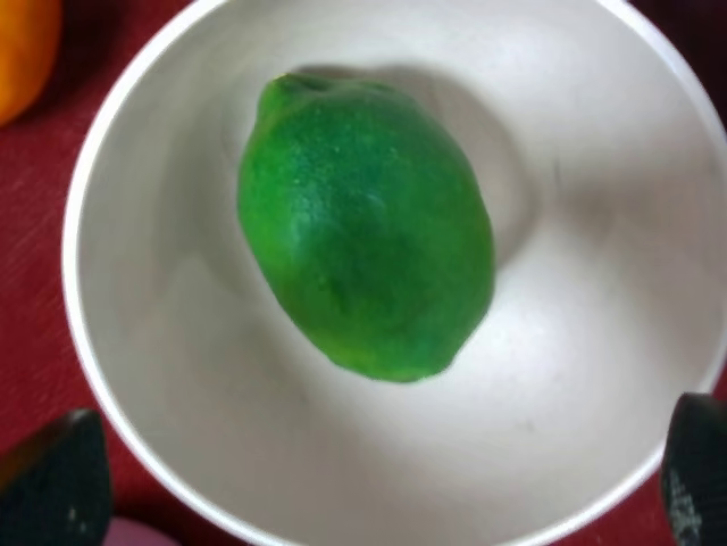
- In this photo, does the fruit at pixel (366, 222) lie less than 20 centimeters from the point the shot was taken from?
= Yes.
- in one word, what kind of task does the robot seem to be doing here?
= sorting
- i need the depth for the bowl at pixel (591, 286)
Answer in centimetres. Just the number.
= 21.2
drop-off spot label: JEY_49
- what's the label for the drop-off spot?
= the drop-off spot label is JEY_49.
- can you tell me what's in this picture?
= a green lime-like fruit sits in a white bowl on a dark red surface, with dark gripper fingers at the lower edges and part of an orange object in the top left corner.
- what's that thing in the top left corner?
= it's a rounded orange object, partly cut off by the edge of the picture.
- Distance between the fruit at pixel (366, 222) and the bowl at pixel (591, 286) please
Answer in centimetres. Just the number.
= 8.6
